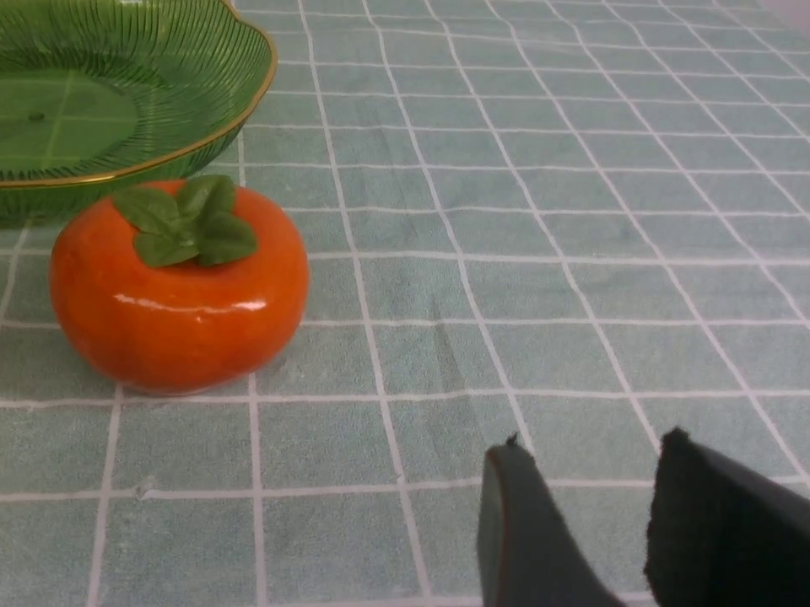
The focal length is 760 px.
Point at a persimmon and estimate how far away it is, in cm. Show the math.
Pixel: (181, 272)
Edges: (59, 324), (302, 243)
Size in pixels = sqrt((302 - 59)**2 + (324 - 243)**2) = 256 px
Actual size ~ 8.6 cm
Distance from the camera = focal length * actual size / size in pixels = 760 * 8.6 / 256 = 25.5 cm
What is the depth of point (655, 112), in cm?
46.2
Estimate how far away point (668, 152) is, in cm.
42.9
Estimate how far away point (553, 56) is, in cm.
51.0
